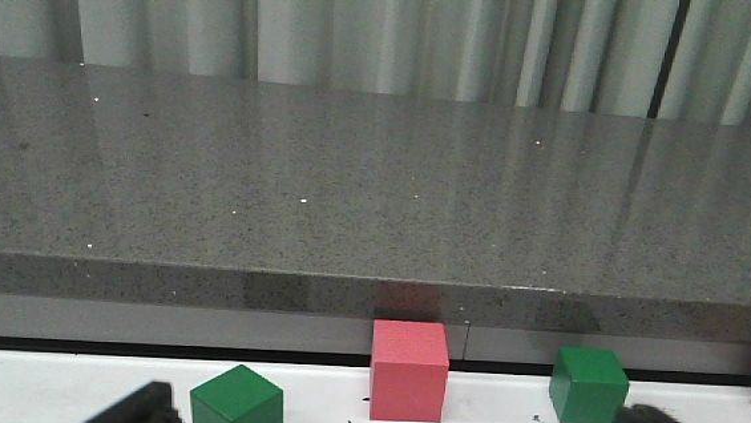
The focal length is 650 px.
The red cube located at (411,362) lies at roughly 20.0 inches from the camera.
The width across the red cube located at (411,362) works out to 2.3 inches.
